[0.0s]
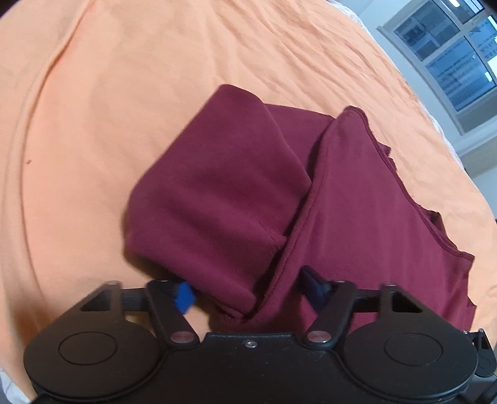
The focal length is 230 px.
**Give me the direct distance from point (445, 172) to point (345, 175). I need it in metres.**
0.486 meters

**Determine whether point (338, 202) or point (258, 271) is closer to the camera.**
point (258, 271)

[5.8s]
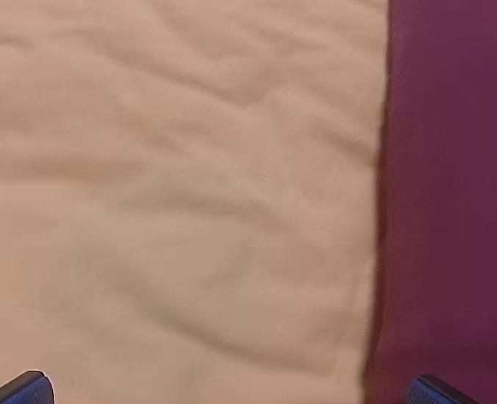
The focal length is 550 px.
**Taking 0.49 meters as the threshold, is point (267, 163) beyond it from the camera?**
no

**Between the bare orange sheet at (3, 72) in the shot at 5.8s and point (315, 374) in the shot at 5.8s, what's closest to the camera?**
point (315, 374) in the shot at 5.8s

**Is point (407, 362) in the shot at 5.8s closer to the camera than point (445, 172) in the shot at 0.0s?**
yes

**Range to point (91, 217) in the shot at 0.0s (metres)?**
0.116 meters

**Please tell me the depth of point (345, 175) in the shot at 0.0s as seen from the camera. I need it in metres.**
0.206 meters

